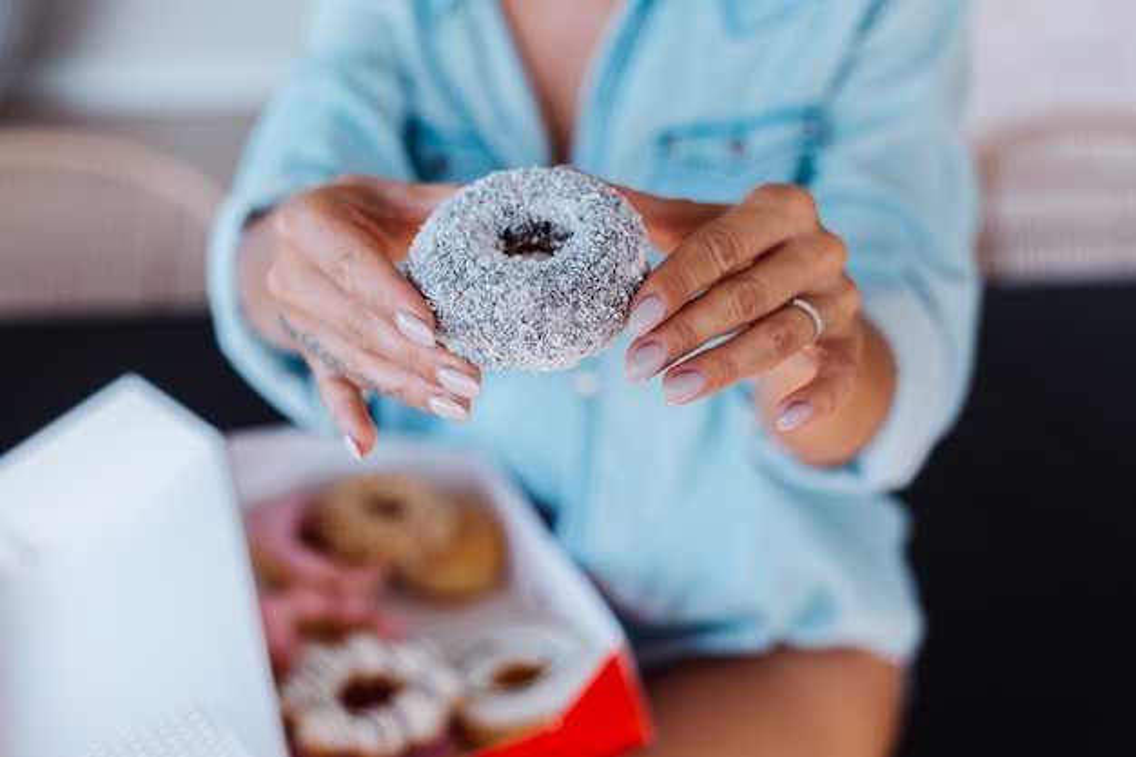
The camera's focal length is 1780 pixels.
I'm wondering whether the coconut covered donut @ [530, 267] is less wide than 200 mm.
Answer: Yes.
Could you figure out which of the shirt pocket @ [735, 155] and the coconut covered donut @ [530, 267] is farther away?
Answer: The shirt pocket.
